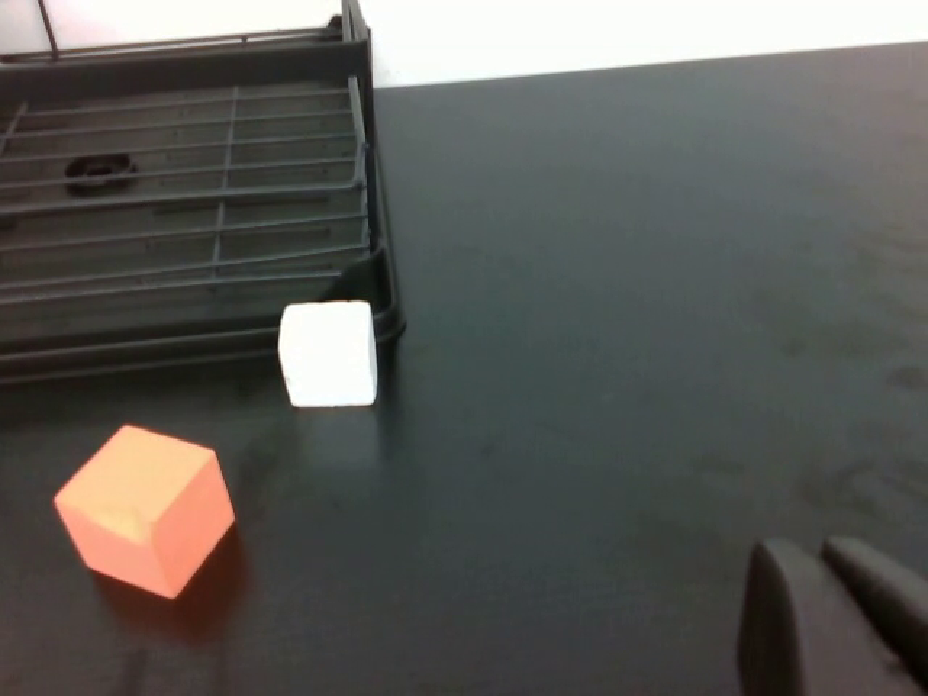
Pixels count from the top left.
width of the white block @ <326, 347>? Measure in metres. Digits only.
0.040
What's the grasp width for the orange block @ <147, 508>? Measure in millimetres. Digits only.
53
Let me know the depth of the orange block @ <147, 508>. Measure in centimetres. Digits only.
28.9
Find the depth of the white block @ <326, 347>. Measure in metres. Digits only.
0.366
